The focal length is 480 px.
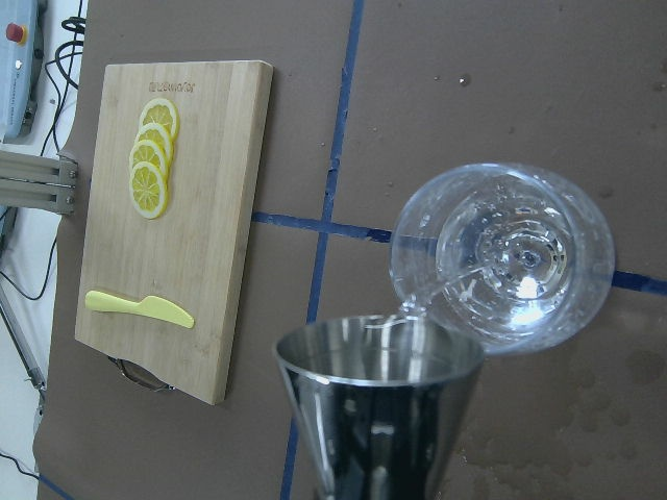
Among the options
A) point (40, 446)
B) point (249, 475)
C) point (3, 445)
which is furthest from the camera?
point (3, 445)

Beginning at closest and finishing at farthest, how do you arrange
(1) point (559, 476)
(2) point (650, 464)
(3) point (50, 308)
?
(2) point (650, 464)
(1) point (559, 476)
(3) point (50, 308)

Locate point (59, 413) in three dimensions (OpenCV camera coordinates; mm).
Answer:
(-358, 210, 631)

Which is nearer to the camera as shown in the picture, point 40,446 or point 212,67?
point 212,67

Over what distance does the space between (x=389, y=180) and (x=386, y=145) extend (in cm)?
2.9

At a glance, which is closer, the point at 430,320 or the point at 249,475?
the point at 430,320

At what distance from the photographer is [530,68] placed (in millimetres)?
337

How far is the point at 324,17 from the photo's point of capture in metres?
0.425

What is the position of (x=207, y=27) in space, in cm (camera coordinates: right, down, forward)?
(-13.0, -23.2, 49.8)

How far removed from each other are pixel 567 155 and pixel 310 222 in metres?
0.212

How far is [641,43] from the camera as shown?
0.303 m

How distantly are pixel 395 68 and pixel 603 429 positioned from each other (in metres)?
0.301

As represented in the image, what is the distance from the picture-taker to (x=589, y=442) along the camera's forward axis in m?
0.315

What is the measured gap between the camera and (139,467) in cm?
54.9

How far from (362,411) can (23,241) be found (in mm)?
919

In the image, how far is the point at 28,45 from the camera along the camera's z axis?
0.828m

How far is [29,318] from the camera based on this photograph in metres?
0.869

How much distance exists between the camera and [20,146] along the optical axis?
88.8 centimetres

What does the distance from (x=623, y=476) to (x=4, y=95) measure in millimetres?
1048

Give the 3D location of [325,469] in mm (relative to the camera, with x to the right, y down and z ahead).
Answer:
(-3, 82, 184)

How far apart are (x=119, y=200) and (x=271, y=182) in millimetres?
203

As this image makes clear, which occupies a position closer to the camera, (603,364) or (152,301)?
(603,364)

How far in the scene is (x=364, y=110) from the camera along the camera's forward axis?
404 mm
